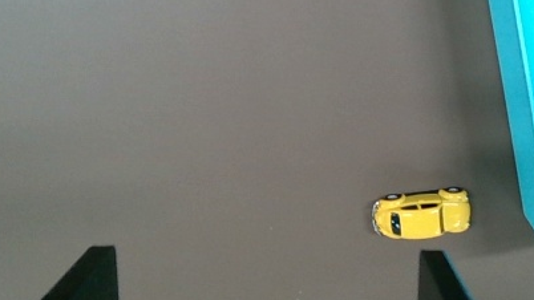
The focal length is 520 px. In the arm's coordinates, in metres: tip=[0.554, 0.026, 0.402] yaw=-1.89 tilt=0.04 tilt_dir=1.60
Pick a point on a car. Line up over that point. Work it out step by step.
Car: pixel (420, 214)
Spot straight below the gripper: (308, 79)
Error right in the image ≈ 0.121 m
Error up in the image ≈ -0.146 m
Image right, in the arm's axes = (cos(yaw), sin(yaw)) = (cos(-1.89), sin(-1.89)) = (-0.314, -0.949)
Image up, in the arm's axes = (-sin(yaw), cos(yaw)) = (0.949, -0.314)
Move = error right × image right + error up × image up = 0.121 × (-0.314, -0.949) + (-0.146) × (0.949, -0.314) = (-0.177, -0.069) m
Target = tip + move = (0.554, 0.026) + (-0.177, -0.069) = (0.377, -0.043) m
Length of the move = √((-0.177)² + (-0.069)²) = 0.190 m
Lined up to begin with (within 0.02 m)? 0.190 ≥ 0.02, so no
